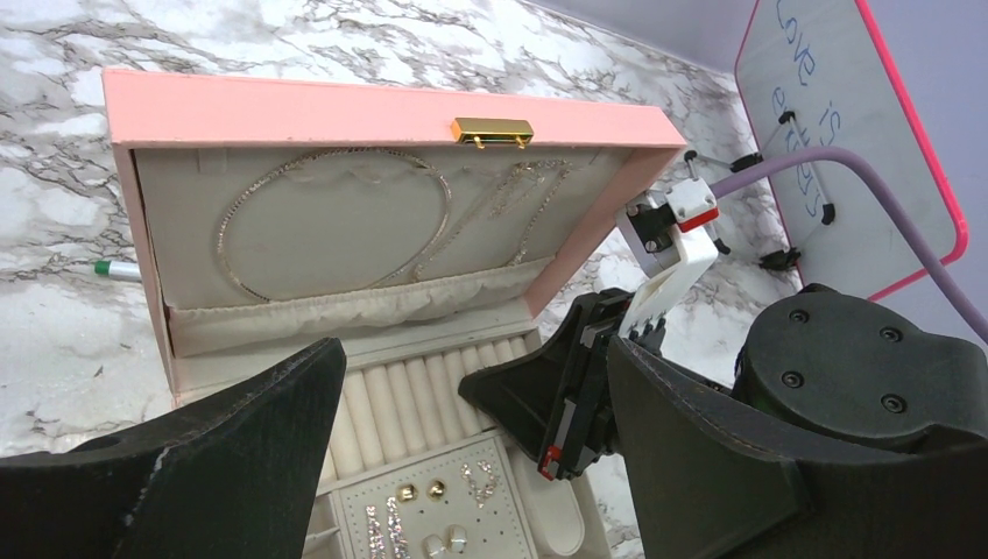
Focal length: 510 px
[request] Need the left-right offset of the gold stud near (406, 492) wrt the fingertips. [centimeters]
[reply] The arm's lateral step to align the jaws with the gold stud near (406, 492) is 4.6 cm to the left.
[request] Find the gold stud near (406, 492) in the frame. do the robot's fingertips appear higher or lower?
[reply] The robot's fingertips are higher in the frame.
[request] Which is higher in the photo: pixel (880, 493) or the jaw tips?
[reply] In the photo, the jaw tips appear higher than pixel (880, 493).
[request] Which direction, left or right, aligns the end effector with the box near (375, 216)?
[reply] Measured against the claw, the box near (375, 216) lies left.
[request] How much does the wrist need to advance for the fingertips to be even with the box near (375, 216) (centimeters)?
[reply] The fingertips would draw level with the box near (375, 216) after a forward move of 8.5 cm.
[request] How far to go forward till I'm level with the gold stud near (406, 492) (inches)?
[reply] The forward offset of the gold stud near (406, 492) from the gripper's fingertips along the gripper's pointing direction is 0.5 in.
